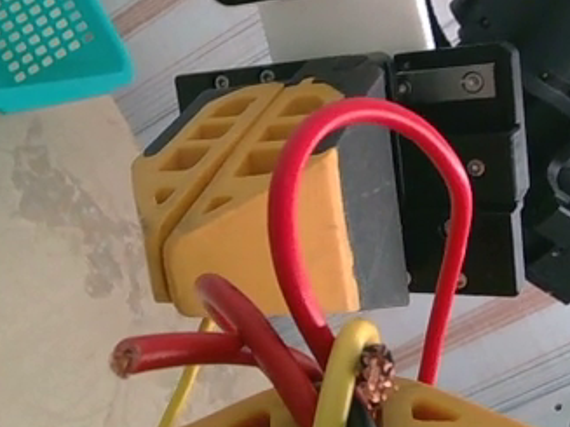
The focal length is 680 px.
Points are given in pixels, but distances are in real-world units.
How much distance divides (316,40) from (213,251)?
0.093m

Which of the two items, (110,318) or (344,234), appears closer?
(344,234)

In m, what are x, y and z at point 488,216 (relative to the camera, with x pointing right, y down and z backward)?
(0.054, 0.001, -0.176)

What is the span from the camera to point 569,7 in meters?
0.217

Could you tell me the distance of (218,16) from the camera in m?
0.793

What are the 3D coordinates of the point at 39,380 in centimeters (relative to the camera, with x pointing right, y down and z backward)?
(-16.9, 11.5, -49.1)

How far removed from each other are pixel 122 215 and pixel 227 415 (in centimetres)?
61.6

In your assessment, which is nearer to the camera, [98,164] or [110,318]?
[110,318]

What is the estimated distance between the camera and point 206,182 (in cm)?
14.4

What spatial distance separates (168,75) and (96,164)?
0.192m

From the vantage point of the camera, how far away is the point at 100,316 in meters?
0.581

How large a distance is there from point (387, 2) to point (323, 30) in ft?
0.070

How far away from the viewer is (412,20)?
0.185m

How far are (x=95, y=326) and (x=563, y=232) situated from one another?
41.4 centimetres

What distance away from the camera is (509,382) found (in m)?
0.835

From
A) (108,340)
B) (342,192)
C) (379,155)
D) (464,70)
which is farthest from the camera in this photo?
(108,340)

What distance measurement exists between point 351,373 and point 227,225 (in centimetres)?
6.2

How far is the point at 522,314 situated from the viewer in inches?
31.77

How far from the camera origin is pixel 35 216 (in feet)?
1.856

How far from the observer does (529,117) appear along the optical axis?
250mm

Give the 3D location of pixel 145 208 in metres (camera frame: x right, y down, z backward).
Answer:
(-0.028, -0.001, -0.139)

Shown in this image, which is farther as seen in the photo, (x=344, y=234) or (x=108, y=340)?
(x=108, y=340)

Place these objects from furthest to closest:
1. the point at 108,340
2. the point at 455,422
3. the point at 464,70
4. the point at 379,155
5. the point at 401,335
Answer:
the point at 401,335 > the point at 108,340 > the point at 464,70 > the point at 379,155 > the point at 455,422
